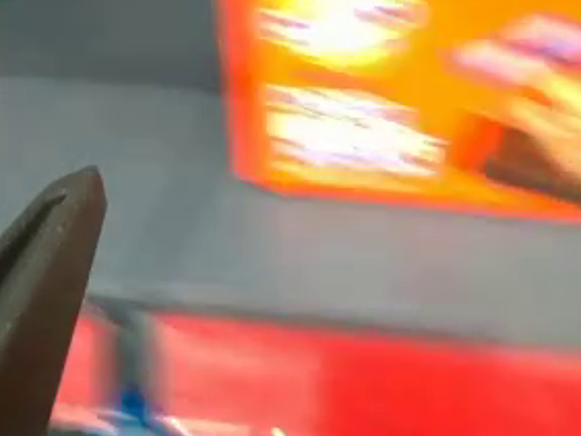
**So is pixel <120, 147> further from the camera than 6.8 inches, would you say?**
Yes.

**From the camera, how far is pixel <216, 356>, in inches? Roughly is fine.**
9 inches.

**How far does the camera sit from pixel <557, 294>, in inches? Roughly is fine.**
9 inches.

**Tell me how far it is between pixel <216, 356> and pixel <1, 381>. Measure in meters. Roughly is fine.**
0.15 meters.

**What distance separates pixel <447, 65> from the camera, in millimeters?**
224 millimeters.

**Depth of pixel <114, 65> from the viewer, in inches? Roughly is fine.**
14 inches.

